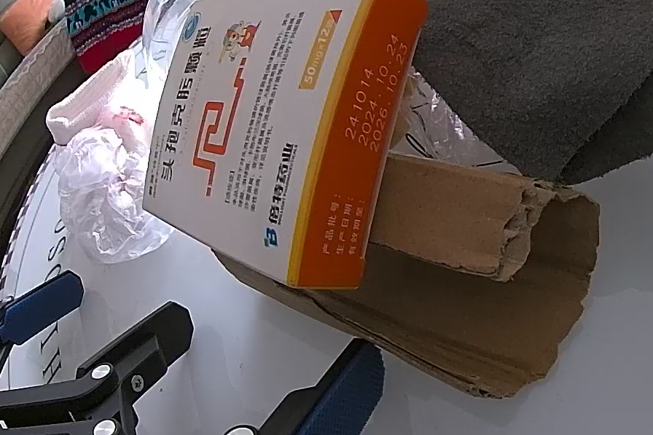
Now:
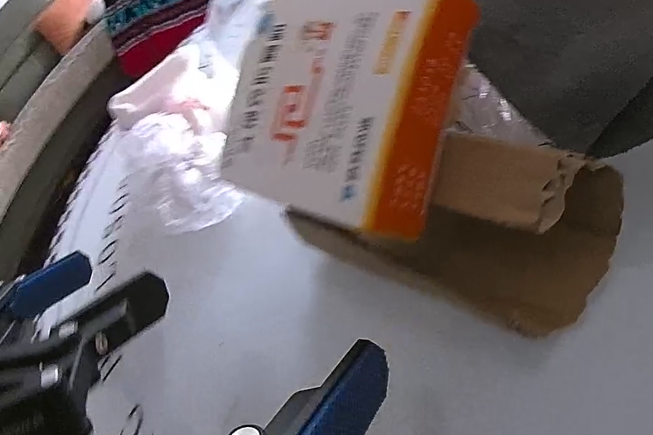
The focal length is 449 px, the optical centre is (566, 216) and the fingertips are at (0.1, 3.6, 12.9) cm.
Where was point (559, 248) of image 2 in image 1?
[526, 289]
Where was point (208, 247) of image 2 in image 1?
[147, 276]
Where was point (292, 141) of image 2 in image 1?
[213, 169]
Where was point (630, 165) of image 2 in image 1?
[607, 190]
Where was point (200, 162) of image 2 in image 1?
[132, 183]
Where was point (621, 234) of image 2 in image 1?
[596, 270]
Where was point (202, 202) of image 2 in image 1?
[137, 227]
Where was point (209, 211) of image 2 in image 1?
[145, 238]
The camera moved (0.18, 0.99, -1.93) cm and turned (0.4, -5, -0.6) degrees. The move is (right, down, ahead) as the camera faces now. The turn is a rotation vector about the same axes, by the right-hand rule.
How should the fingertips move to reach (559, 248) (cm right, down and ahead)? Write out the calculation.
Same point in image 1: (526, 289)
Lens distortion: small
Corrected for the turn = (526, 289) rotated by (-0.4, 5, 0.6) degrees = (564, 292)
Shift in y = 292 − 248 = 44 px
Pixels from centre = 292 − 216 = 76 px
Depth = (focal length × move down − pixels from centre × move ahead) / shift = (449 × 0.99 − 76 × (-1.93)) / 44 = (444.51 − (-146.68)) / 44 = 591.19 / 44 = 13.4 cm
Right of the camera = (x − centre x) × depth / focal length = (559 − 566) × 13.4 / 449 = -0.2 cm
Down from the camera = (y − centre y) × depth / focal length = (248 − 216) × 13.4 / 449 = 1.0 cm
From the fingertips = (right, down, depth) − fingertips = (-0.2, 1.0, 13.4) − (0.1, 3.6, 12.9) = (-0.3, -2.6, 0.5) cm
Between the fingers? no
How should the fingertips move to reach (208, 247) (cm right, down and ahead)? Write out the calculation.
Same point in image 1: (147, 276)
Lens distortion: too large to triangulate
Depth ≈ 15.2 cm
Right of the camera ≈ -16.0 cm
Down from the camera ≈ 1.4 cm
From the fingertips = (right, down, depth) − fingertips = (-16.0, 1.4, 15.2) − (0.1, 3.6, 12.9) = (-16.1, -2.2, 2.3) cm
Between the fingers? no
